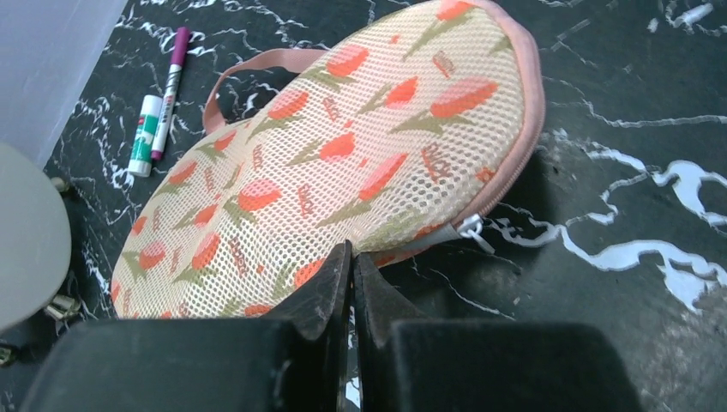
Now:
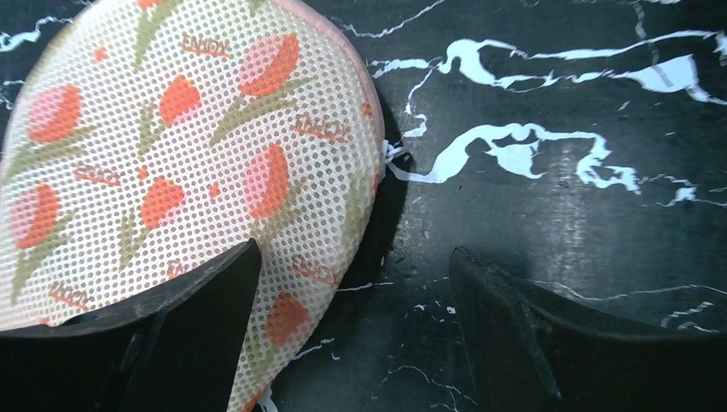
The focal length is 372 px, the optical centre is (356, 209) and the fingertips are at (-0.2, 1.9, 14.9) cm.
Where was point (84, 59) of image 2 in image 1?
[385, 38]
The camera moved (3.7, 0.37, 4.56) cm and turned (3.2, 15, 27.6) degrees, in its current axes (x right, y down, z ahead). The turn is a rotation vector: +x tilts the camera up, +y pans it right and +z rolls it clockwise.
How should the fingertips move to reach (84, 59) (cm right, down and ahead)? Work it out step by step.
Same point in image 1: (385, 38)
Lens distortion: small
With the camera's turn undone = (385, 38) rotated by (-3.2, -15, -27.6) degrees = (211, 85)
Parallax in x = 211 − 84 = 127 px
Pixels from centre = 211 − 356 = -145 px
Depth = (focal length × move right − pixels from centre × move ahead) ÷ parallax = (372 × 3.7 − (-145) × 4.56) ÷ 127 = (1376.4 − (-661.2)) ÷ 127 = 2037.6 ÷ 127 = 16.0 cm
Right of the camera ≈ -11.9 cm
Down from the camera ≈ -6.6 cm
Offset = (right, down, depth) − fingertips = (-11.9, -6.6, 16.0) − (-0.2, 1.9, 14.9) = (-11.7, -8.5, 1.1) cm
Is that point where the fingertips would close? no
